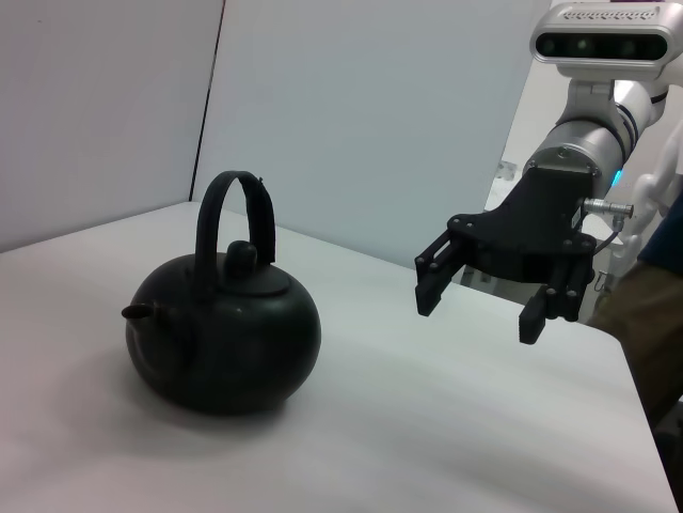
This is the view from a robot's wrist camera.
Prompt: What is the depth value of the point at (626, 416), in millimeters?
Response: ~583 millimeters

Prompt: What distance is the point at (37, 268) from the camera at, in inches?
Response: ~23.1 inches

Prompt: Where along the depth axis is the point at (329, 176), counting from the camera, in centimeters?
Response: ~86.2 centimeters

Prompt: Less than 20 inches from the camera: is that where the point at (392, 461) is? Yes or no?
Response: yes

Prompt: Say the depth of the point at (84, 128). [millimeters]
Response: ~658 millimeters

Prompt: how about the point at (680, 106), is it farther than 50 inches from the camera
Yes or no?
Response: yes

